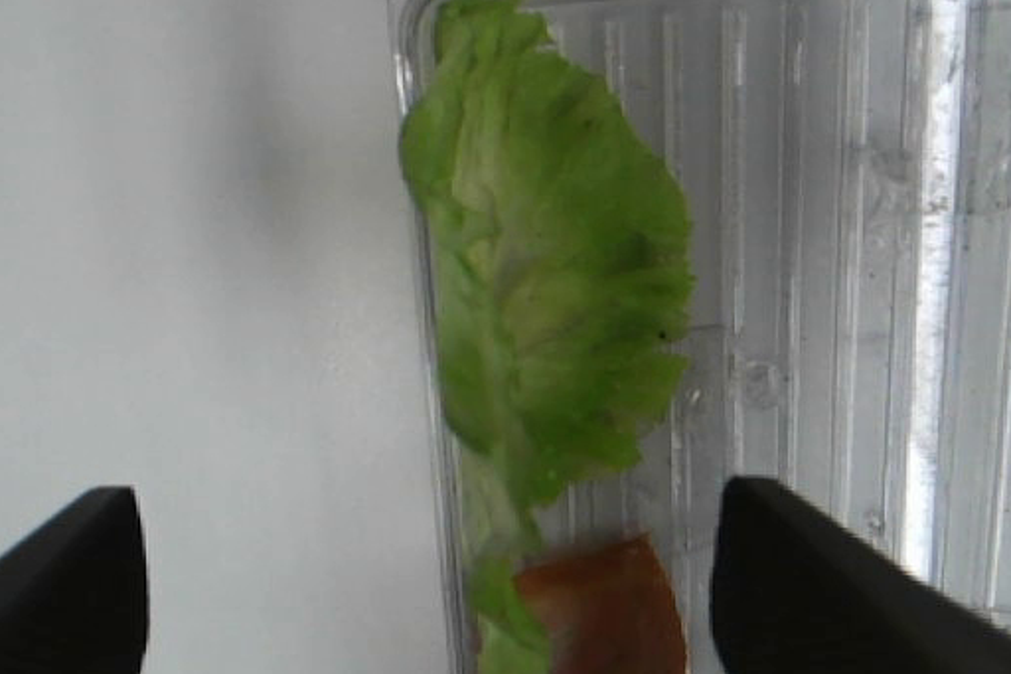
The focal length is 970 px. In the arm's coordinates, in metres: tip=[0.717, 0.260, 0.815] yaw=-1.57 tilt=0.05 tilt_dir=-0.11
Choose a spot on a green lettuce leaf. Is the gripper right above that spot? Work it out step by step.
Green lettuce leaf: at (540, 279)
Going straight down, the gripper lands at: (418, 324)
Error right in the image ≈ 0.023 m
Error up in the image ≈ 0.013 m
Image right, in the arm's axes = (cos(yaw), sin(yaw)) = (cos(-1.57), sin(-1.57)) = (0.001, -1.000)
Image up, in the arm's axes = (-sin(yaw), cos(yaw)) = (1.000, 0.001)
Move = error right × image right + error up × image up = 0.023 × (0.001, -1.000) + 0.013 × (1.000, 0.001) = (0.013, -0.023) m
Goal = tip + move = (0.717, 0.260) + (0.013, -0.023) = (0.730, 0.237) m
Length of the move = √(0.013² + (-0.023)²) = 0.026 m
Lined up (within 0.02 m)? 0.026 ≥ 0.02, so no
